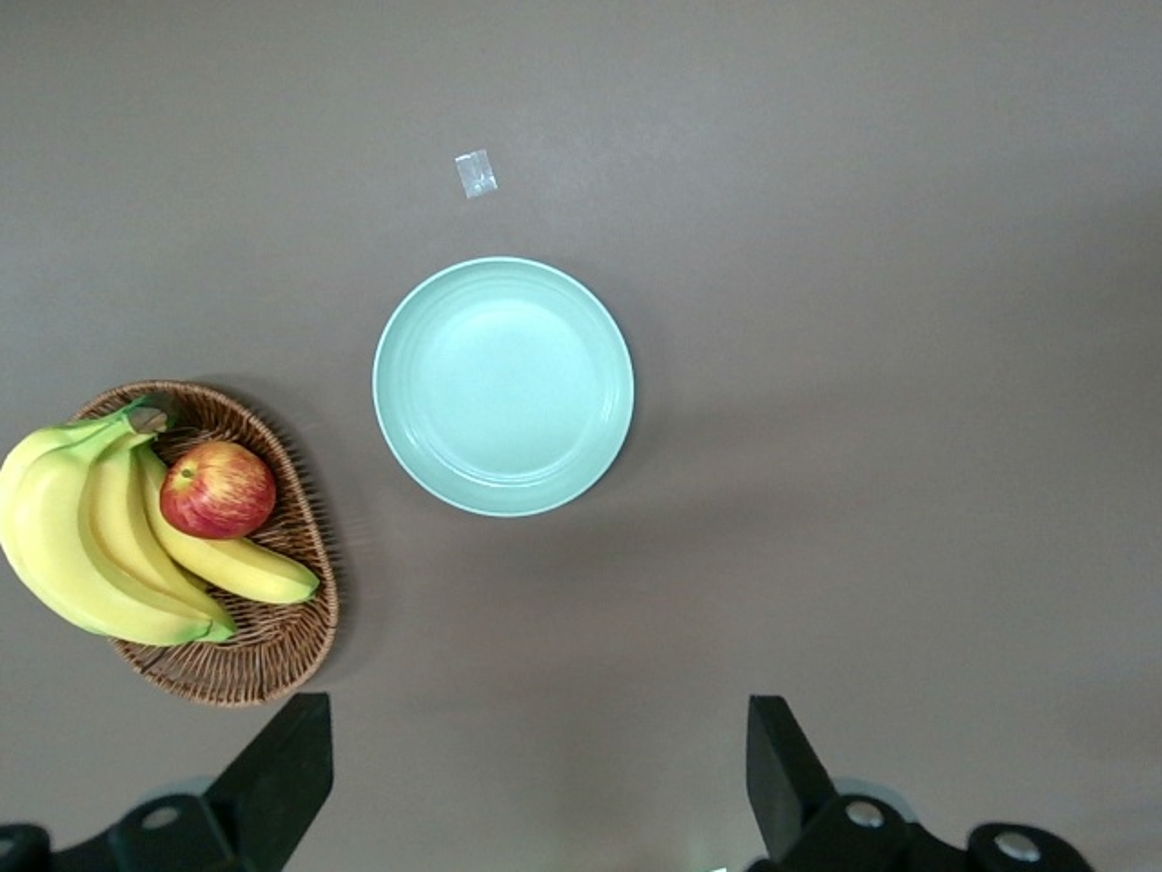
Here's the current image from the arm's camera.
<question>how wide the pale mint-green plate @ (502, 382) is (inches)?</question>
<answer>7.7 in</answer>
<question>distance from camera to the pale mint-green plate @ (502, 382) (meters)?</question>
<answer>0.549 m</answer>
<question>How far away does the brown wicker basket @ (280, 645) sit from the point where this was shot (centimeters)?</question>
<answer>60.3 cm</answer>
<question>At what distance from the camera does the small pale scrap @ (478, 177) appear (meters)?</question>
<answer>0.520 m</answer>
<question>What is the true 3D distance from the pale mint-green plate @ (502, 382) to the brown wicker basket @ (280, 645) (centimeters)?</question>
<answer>30.2 cm</answer>
